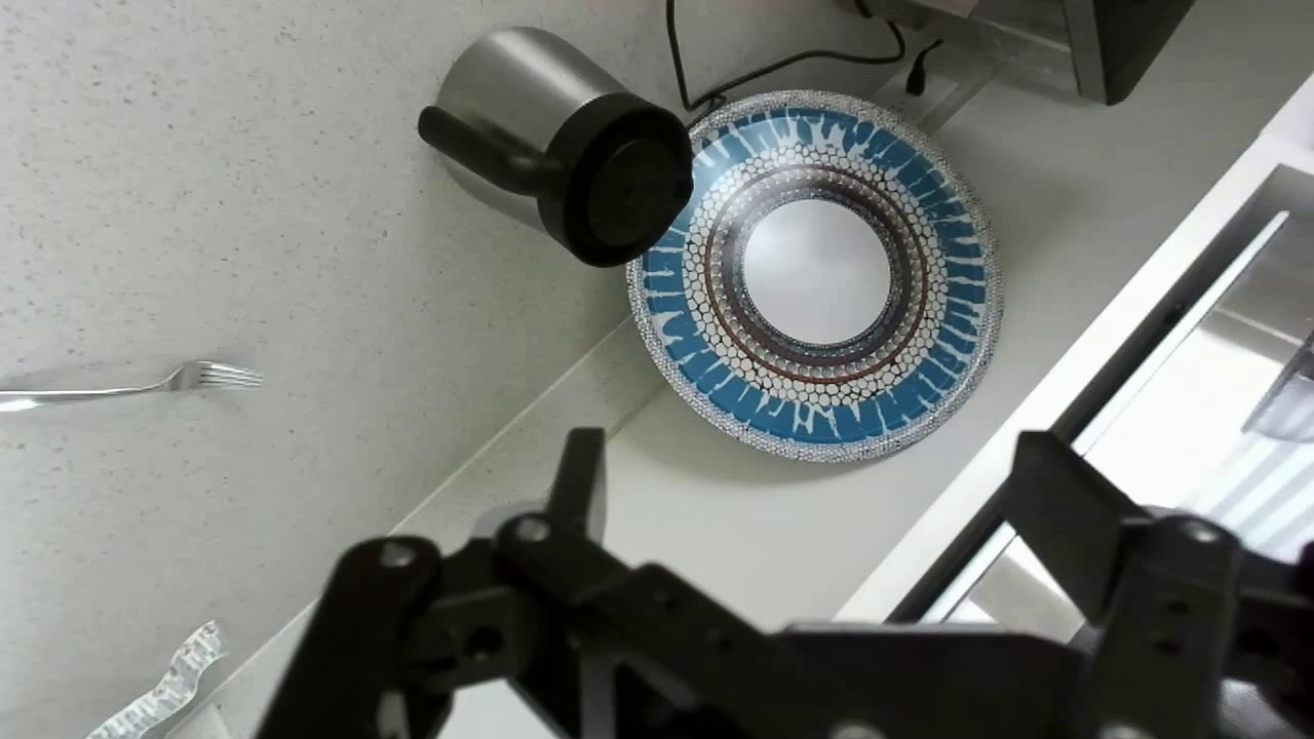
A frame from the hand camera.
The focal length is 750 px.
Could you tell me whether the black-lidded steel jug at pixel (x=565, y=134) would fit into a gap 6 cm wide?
No.
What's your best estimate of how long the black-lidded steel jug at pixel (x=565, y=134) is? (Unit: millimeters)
216 mm.
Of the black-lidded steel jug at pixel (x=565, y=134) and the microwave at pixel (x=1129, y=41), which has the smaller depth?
The black-lidded steel jug.
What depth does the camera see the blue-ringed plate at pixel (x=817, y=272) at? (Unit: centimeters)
84.7 cm.
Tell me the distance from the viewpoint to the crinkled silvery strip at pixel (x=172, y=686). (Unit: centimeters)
72.3 cm.
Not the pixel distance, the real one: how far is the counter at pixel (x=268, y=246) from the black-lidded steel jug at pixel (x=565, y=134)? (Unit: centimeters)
25.4 cm.
